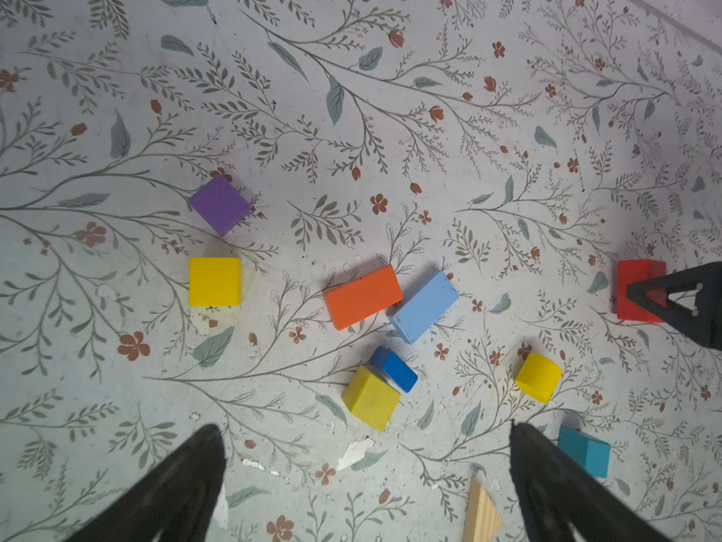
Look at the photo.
### Is the yellow cube at pixel x=370, y=398 thinner than 63 mm in width?
A) No B) Yes
B) Yes

### Toward which side of the frame must the blue cube at pixel x=586, y=448 be moved to get to the purple block at pixel x=219, y=202? Select left or right.
A) right B) left
B) left

### Imagine someone sliding the purple block at pixel x=219, y=202 over to the yellow cube at pixel x=370, y=398. Right or left, in the image?
A) right B) left
A) right

### Should the blue cube at pixel x=586, y=448 go down or up in the frame in order to reach the purple block at pixel x=219, y=202?
A) down B) up
B) up

